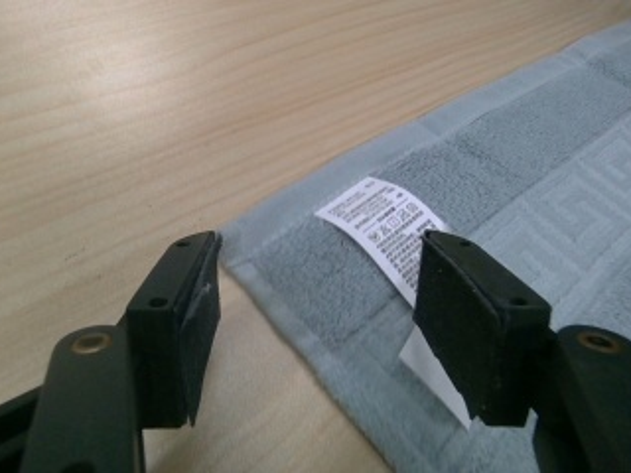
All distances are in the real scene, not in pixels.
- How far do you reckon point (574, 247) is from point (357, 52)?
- 13.4 cm
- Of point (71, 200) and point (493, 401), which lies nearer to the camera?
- point (493, 401)
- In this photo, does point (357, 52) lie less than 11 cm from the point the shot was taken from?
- no
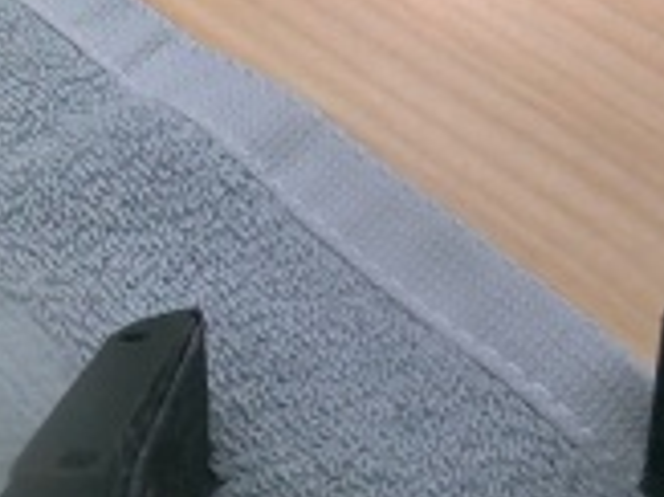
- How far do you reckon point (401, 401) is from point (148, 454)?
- 3.4 cm
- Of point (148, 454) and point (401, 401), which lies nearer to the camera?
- point (148, 454)
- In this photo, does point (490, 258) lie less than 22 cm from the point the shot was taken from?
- yes
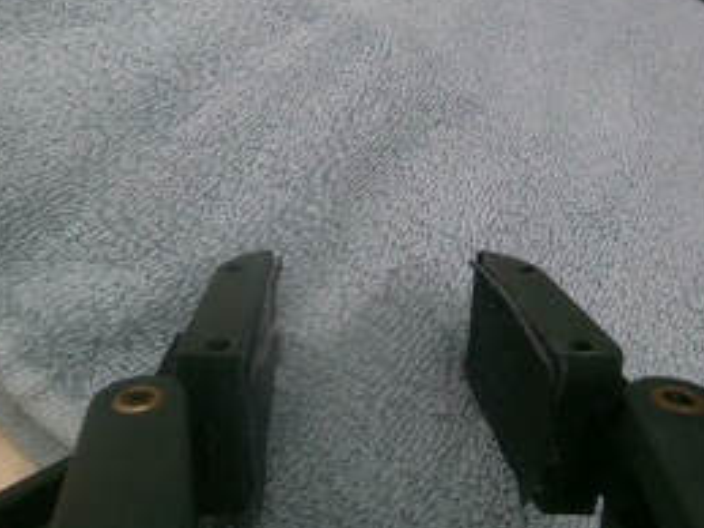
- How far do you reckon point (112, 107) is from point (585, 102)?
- 13.7 cm
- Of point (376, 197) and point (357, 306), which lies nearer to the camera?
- point (357, 306)
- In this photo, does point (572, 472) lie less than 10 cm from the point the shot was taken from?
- yes
